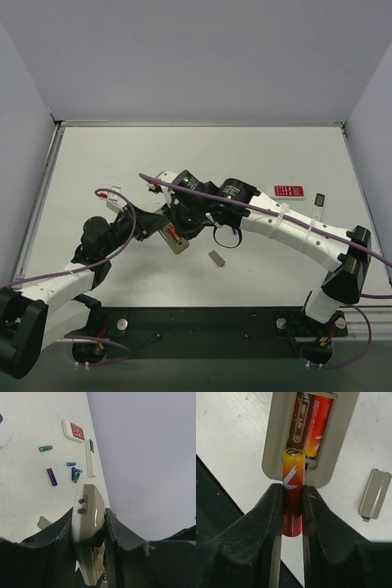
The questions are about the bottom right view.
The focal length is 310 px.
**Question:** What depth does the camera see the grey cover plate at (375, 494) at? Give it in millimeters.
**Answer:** Approx. 348 millimeters

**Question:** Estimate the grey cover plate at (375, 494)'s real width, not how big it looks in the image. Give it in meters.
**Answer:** Approx. 0.023 meters

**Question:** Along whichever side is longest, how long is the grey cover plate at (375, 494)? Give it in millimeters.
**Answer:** Approx. 59 millimeters

